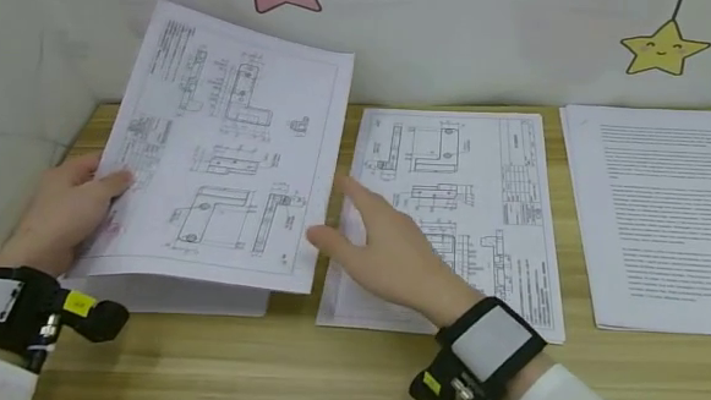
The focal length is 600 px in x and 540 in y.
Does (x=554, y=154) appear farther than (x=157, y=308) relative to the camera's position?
Yes

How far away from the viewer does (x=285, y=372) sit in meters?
0.528

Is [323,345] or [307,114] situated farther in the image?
[307,114]

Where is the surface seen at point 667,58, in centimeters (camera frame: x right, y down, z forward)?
(33.9, -16.8, 61.0)

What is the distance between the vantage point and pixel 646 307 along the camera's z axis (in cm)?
52.6

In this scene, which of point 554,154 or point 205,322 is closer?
point 205,322

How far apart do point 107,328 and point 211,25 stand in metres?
0.323

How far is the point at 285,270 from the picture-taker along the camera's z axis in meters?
0.520

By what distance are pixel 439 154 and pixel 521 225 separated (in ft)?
0.431

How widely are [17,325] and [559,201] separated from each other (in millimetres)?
474

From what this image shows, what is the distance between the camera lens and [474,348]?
40.8 centimetres

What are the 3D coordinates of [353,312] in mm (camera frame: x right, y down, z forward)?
(-1, 106, 550)

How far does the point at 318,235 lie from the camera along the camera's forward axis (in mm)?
498

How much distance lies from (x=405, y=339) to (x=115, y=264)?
25.1 centimetres

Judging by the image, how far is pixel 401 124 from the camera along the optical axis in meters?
0.700

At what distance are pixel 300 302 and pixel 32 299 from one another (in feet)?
0.689

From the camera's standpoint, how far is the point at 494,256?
577 mm

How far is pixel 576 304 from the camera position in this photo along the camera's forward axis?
1.764ft

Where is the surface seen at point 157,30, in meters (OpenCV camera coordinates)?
(-0.194, -0.184, 0.581)

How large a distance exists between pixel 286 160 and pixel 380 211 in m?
0.146

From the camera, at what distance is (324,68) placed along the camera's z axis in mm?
635
